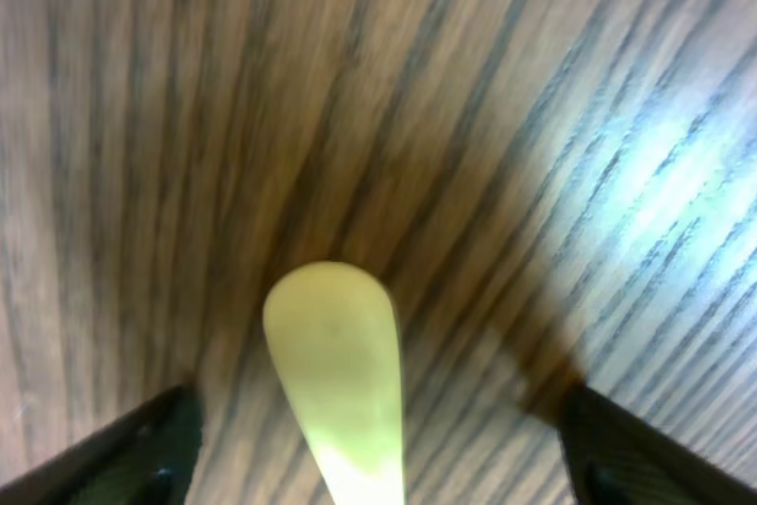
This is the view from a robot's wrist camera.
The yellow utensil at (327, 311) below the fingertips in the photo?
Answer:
no
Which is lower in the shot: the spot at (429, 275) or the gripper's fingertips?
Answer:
the gripper's fingertips
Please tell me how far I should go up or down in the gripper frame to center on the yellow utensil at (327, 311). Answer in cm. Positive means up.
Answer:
+2.7
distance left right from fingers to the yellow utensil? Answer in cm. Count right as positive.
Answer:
-0.7
